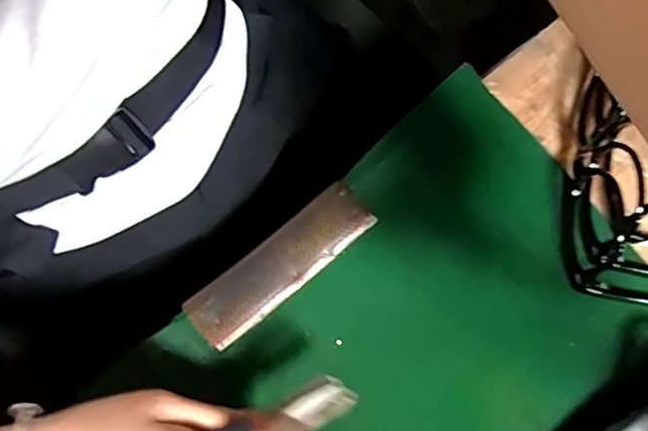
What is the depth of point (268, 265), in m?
0.343
